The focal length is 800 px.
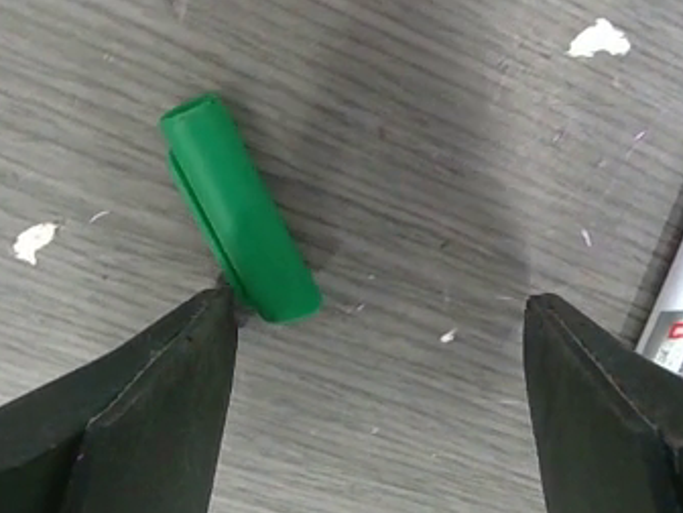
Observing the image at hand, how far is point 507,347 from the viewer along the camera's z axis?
16.0 centimetres

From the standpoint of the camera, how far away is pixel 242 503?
0.570 ft

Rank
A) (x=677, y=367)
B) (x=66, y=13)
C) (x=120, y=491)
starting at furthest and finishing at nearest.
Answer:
(x=677, y=367), (x=66, y=13), (x=120, y=491)

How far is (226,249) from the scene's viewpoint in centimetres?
14.2

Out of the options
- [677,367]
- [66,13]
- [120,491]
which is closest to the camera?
[120,491]

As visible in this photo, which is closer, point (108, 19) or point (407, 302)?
point (108, 19)

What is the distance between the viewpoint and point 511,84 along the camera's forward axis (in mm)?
138

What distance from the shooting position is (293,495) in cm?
17.3

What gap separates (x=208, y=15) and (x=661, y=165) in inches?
3.39

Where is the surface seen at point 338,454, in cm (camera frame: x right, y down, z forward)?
(0.0, 4.1, 16.9)

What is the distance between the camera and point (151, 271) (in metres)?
0.150

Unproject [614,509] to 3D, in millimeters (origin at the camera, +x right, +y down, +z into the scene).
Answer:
(31, 29, 90)

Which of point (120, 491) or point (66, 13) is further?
point (66, 13)

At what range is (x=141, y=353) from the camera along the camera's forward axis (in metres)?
0.111

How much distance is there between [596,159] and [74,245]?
3.80 inches

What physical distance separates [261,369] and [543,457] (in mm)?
58

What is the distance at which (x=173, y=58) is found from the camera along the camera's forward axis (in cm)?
13.4

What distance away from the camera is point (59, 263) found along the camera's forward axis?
149 millimetres

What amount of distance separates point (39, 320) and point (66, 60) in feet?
0.164

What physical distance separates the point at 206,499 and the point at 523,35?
0.092 metres

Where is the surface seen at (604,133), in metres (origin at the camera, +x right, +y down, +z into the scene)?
(0.048, -0.022, 0.142)

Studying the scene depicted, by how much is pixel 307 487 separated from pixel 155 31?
0.098 metres

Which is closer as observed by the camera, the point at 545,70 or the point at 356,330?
the point at 545,70
